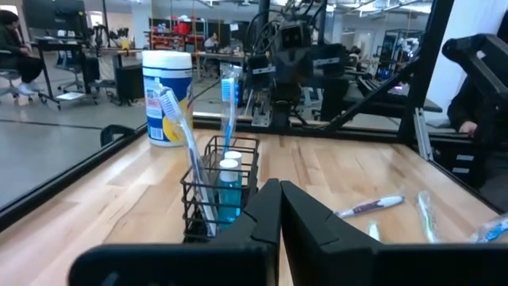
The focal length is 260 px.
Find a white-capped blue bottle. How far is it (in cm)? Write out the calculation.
Pixel: (230, 195)
Edge pixels: (219, 190), (241, 191)
Size in pixels = sqrt((241 - 219)**2 + (191 - 190)**2) = 22 px
True size ~ 2.7 cm
Distance from the camera = focal length * true size / size in pixels = 260 * 2.7 / 22 = 31.9 cm
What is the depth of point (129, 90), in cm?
367.0
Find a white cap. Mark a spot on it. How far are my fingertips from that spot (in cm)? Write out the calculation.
Where the fingertips would meet: at (280, 190), depth ~ 11.0 cm
White cap: at (228, 175), depth ~ 32.8 cm
Ahead = object depth - fingertip depth = 32.8 - 11.0 = 21.8 cm
Right of the fingertips ~ -4.6 cm
Down from the fingertips ~ 1.9 cm
Distance = sqrt(ahead**2 + right**2 + down**2) = sqrt(21.8**2 + (-4.6)**2 + 1.9**2) = 22.4 cm
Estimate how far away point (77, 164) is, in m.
0.494
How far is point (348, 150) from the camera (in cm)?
70.5
